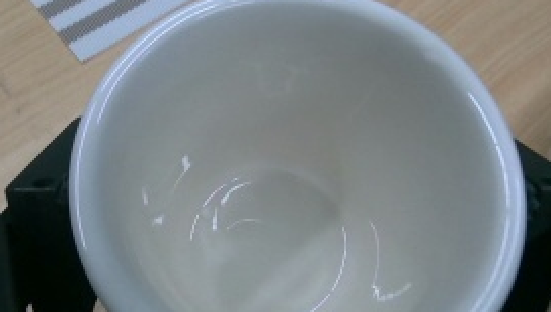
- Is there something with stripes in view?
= Yes, there's a grey-and-white striped piece at the top left.
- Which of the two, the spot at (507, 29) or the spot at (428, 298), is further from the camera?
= spot at (507, 29)
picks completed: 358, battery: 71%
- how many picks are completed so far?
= 358 picks have been completed.
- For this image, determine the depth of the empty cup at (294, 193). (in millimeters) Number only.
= 109
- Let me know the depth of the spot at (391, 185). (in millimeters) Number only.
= 97
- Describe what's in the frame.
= A wrist-camera view looks down into an empty, glossy white cup or bowl on a light wood-look surface, with dark gripper parts on both sides and a grey-and-white striped piece at the top left.
